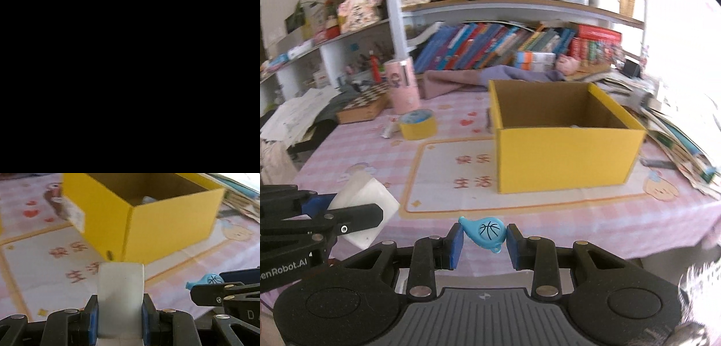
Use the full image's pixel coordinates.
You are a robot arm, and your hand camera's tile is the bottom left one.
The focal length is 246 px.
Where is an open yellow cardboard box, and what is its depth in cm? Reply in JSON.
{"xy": [154, 218], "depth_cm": 35.5}
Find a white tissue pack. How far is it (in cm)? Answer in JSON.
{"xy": [120, 303], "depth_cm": 12.4}
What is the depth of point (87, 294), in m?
0.34
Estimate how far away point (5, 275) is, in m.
0.35
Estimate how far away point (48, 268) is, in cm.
37.4
